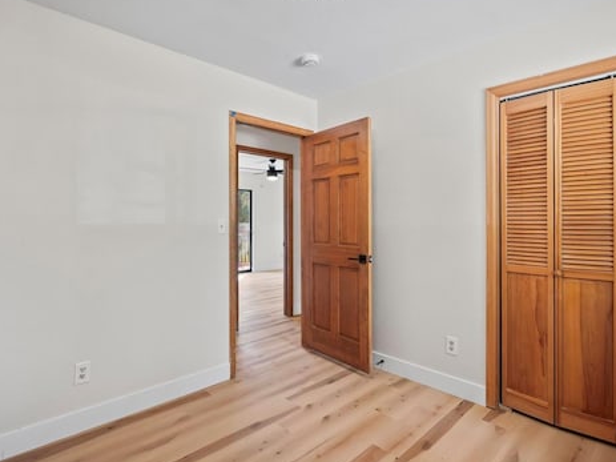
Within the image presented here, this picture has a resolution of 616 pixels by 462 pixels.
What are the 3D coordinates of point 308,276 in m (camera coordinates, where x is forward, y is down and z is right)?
(3.45, 0.44, 0.00)

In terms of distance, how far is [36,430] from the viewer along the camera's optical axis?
78.7 inches

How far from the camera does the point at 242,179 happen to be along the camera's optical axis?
8.52m

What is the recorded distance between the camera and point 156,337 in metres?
2.46

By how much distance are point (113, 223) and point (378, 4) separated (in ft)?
6.76

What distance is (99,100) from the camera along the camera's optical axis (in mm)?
2194

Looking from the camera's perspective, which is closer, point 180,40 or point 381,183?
point 180,40

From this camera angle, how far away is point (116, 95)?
2.26m

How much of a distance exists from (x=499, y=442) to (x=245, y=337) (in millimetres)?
2519

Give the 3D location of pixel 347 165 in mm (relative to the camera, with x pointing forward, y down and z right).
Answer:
(2979, -562, 344)

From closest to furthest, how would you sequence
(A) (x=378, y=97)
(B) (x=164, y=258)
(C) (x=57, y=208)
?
(C) (x=57, y=208) → (B) (x=164, y=258) → (A) (x=378, y=97)

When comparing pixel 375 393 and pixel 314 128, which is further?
pixel 314 128

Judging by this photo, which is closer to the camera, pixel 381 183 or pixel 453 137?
pixel 453 137

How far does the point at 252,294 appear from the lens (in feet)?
19.8

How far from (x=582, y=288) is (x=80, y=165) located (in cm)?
304

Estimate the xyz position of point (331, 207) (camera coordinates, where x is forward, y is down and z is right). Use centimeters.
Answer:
(315, -22, 22)

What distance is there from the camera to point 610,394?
1.92 m

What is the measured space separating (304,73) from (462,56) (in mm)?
1203

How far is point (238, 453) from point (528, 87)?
2731 millimetres

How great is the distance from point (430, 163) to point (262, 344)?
7.77 feet

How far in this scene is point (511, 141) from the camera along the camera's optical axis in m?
2.24

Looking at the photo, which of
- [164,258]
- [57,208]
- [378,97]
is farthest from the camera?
[378,97]

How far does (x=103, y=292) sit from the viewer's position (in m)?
2.23
